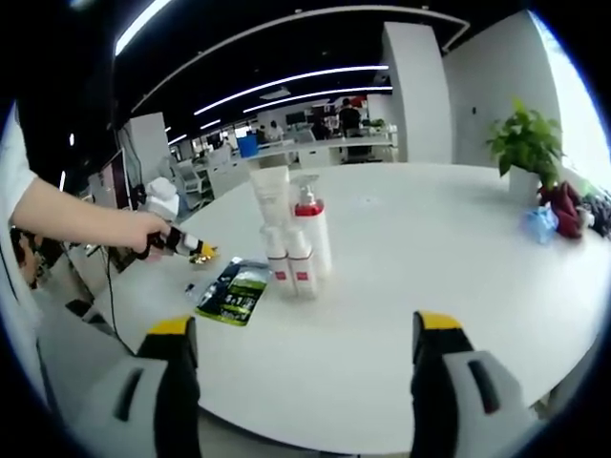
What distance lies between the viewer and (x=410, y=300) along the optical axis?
0.241 m

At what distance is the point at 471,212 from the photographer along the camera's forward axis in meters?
0.408

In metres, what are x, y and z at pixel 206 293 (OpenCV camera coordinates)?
(-0.178, 0.121, 0.323)

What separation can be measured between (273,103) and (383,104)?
10.956 ft

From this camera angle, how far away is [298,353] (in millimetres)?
207

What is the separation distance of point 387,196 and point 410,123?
217.2 cm

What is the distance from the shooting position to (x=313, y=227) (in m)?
0.270

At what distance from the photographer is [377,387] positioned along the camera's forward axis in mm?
147

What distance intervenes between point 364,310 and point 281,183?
208 millimetres

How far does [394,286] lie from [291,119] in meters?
5.540

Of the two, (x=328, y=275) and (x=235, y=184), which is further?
(x=235, y=184)

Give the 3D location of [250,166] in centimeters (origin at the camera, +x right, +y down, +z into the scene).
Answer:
(-76.9, -88.3, 272.4)

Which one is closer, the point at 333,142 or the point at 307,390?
the point at 307,390

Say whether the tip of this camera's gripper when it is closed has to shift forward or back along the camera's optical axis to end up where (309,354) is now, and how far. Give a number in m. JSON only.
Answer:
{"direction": "forward", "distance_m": 0.075}

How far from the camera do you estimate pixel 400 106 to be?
2059mm

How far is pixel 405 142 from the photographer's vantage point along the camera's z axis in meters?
2.232

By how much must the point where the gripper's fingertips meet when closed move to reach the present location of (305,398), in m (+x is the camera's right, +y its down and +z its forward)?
(-0.010, 0.123, 0.024)

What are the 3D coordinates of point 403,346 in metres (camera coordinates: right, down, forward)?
(0.117, 0.140, 0.183)

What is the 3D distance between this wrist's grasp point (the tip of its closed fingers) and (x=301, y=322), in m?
0.144

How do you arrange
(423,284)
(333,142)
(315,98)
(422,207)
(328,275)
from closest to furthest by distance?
(423,284), (328,275), (422,207), (333,142), (315,98)

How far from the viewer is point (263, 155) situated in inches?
107.04

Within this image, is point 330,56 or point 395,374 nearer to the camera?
point 395,374

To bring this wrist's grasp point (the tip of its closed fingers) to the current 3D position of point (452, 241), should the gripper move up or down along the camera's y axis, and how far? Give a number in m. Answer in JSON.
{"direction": "up", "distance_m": 0.026}

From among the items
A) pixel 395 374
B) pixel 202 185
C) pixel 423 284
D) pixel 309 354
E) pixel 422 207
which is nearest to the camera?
pixel 395 374

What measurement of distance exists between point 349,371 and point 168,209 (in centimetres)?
36.4

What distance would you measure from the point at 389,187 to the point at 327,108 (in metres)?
4.582

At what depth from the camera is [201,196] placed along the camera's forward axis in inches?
131.15
